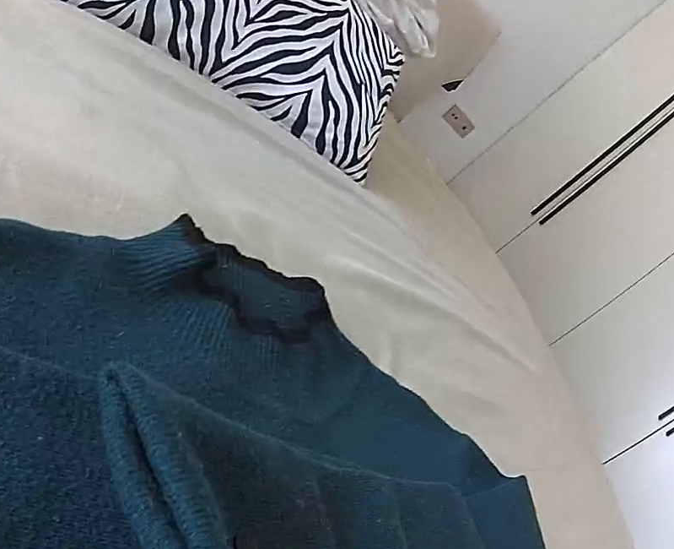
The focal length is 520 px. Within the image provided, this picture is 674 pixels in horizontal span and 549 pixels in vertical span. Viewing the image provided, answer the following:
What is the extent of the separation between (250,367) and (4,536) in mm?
148

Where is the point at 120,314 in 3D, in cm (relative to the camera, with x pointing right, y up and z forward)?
(-8.8, -1.4, 19.7)

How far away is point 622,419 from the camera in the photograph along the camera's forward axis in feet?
5.219

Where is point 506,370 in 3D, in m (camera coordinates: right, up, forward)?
(0.229, -0.113, 0.656)

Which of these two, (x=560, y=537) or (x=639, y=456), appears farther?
(x=639, y=456)

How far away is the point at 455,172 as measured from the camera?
2478 mm

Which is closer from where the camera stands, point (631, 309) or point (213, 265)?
point (213, 265)

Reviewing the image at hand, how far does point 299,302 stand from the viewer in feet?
0.990

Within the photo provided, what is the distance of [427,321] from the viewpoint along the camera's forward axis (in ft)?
1.691

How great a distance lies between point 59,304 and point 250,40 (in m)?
0.532

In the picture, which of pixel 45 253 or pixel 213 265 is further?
pixel 213 265

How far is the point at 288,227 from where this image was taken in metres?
0.403

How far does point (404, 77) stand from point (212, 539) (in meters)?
2.027

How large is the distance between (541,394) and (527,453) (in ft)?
0.828

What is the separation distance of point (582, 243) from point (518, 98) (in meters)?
0.747

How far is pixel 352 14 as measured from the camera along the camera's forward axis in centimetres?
72.3

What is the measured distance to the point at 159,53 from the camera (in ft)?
1.755

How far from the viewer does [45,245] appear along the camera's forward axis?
18.2cm

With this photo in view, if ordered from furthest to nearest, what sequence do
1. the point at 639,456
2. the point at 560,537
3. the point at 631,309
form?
the point at 631,309, the point at 639,456, the point at 560,537

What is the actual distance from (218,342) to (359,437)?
10.1 cm

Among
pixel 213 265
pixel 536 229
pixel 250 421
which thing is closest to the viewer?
pixel 250 421

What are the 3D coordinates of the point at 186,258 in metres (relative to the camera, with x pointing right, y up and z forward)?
(-0.070, 0.009, 0.236)

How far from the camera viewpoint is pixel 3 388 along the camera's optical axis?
128 mm
